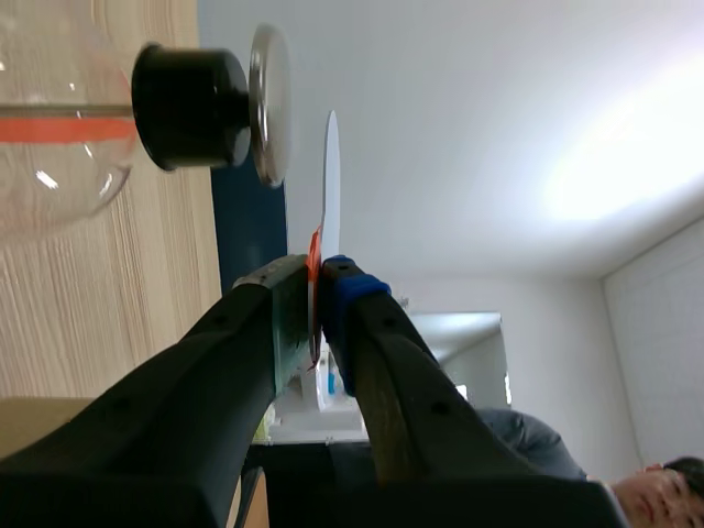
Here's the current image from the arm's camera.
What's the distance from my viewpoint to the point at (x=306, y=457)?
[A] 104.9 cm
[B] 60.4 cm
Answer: A
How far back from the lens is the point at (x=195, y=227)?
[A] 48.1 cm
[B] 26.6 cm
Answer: A
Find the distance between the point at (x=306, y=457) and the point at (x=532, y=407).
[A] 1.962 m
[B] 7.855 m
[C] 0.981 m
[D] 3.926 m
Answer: A
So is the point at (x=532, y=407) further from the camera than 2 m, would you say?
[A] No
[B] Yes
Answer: B
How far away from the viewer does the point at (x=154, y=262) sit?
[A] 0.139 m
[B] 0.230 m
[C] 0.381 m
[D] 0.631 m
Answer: C
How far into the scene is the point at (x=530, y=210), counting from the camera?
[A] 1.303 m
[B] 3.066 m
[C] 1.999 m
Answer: C
